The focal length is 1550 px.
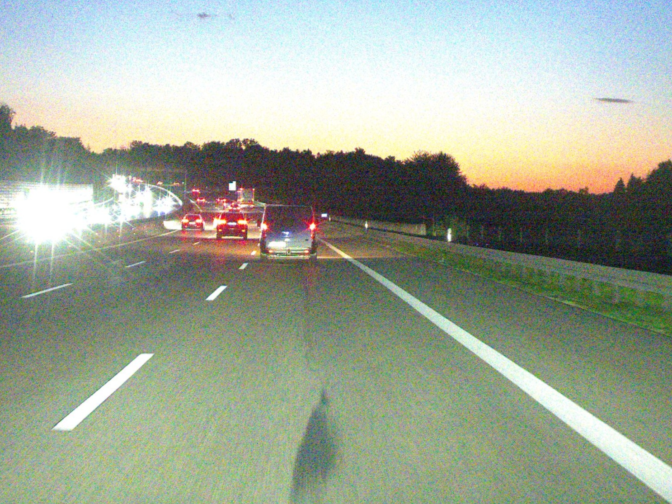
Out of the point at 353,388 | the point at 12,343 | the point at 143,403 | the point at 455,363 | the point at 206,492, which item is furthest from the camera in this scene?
the point at 12,343

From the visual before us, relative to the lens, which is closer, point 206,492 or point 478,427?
point 206,492

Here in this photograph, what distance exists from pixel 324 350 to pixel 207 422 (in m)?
6.56

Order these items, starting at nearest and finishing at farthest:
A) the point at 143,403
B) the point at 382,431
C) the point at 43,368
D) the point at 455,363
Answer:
the point at 382,431
the point at 143,403
the point at 43,368
the point at 455,363

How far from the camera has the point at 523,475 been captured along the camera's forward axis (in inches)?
370

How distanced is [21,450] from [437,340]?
34.6ft

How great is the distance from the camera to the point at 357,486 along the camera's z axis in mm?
9023

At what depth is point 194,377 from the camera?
14.9 meters

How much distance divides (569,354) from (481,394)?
4.62 m

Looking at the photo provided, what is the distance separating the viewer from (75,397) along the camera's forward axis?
1317cm

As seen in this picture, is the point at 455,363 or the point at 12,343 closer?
the point at 455,363

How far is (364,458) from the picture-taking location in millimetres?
10032

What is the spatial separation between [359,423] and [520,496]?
3006 mm

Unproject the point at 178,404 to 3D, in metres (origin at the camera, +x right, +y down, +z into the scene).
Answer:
(-1.30, 1.25, 12.83)

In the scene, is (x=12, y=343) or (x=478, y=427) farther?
(x=12, y=343)

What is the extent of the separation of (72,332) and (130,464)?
10622mm

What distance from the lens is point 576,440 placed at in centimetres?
1105

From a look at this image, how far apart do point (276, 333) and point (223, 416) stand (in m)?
8.88

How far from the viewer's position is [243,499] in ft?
28.2

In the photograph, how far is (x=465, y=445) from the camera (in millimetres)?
10625

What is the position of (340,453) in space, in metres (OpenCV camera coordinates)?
(0.03, 1.33, 10.27)

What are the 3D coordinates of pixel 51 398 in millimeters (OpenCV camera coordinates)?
(-2398, 1230, 13026)

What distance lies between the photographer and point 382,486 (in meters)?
9.07
